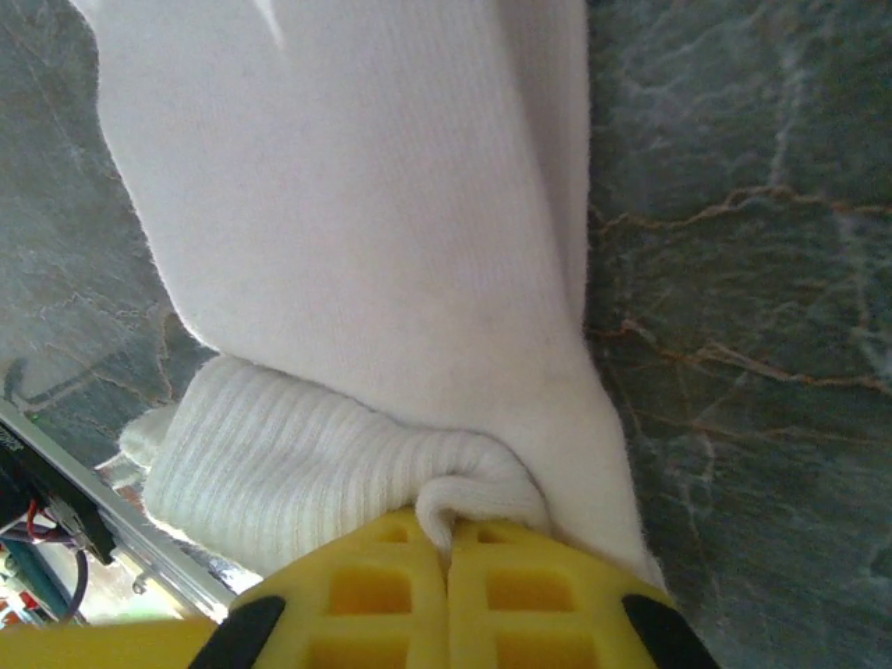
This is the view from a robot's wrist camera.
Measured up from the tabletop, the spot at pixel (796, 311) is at 0.0 centimetres.
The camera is 6.0 centimetres above the tabletop.
